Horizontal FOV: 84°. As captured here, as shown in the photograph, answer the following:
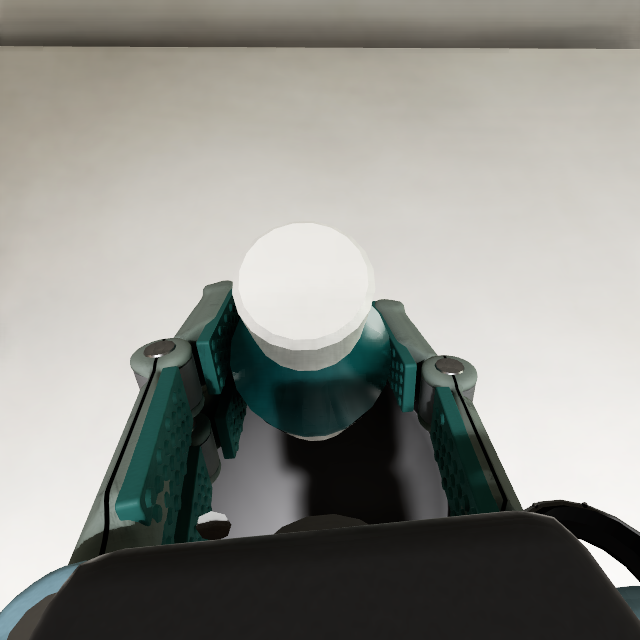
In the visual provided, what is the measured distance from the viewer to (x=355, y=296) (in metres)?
0.064

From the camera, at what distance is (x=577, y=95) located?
0.409 m

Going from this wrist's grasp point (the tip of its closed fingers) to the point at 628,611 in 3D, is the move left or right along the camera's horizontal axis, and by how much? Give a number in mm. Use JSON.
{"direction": "right", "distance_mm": 19}

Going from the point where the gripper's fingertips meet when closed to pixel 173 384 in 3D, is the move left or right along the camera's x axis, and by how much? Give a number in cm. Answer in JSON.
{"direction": "left", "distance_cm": 2.9}

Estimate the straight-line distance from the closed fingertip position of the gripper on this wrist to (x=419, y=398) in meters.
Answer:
0.045

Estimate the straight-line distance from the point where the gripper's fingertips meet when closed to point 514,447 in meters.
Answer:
0.231

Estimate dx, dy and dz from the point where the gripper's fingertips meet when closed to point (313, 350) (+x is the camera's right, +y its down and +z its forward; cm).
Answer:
(0.2, -0.5, -7.0)

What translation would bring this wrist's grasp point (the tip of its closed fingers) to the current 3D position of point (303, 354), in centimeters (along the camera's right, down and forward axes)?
(0.1, -0.4, -6.7)

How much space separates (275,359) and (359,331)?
0.019m

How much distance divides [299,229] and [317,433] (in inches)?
2.47

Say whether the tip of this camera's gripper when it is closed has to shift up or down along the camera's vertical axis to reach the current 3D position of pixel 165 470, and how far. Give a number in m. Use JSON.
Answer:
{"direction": "down", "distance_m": 0.017}

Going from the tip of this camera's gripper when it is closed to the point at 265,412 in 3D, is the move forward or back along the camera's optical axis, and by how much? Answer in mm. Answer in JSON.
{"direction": "back", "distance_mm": 29}

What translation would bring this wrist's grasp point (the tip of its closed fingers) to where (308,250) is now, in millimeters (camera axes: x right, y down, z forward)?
(1, -23, -65)

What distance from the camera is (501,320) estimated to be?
0.314 m

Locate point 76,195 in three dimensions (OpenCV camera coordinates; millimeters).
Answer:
(-246, -126, 358)

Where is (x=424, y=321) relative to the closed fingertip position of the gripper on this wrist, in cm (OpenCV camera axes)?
(9.6, -0.9, 18.1)

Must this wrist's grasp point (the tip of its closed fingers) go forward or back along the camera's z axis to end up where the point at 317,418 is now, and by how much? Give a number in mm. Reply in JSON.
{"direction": "back", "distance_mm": 33}

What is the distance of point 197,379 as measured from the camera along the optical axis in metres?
0.095

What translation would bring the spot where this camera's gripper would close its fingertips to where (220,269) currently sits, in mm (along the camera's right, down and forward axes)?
(-89, -57, 197)

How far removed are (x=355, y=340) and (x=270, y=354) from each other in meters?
0.018
